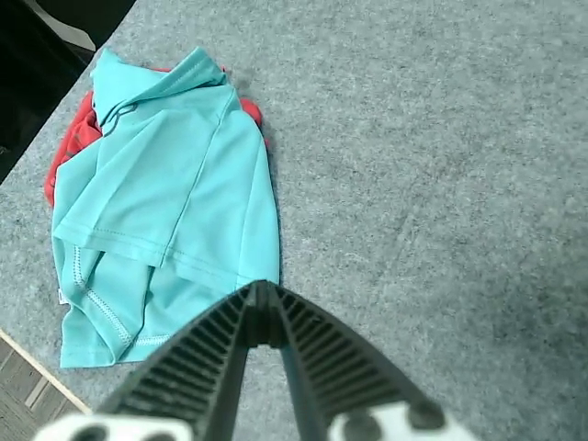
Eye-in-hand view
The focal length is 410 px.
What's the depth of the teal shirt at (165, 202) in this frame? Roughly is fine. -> 0.32 m
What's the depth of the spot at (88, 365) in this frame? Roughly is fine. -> 0.32 m
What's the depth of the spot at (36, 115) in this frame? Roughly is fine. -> 1.07 m
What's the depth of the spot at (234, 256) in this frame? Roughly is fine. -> 0.32 m
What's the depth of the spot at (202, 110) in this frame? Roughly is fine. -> 0.34 m
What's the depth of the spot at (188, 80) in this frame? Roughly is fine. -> 0.34 m
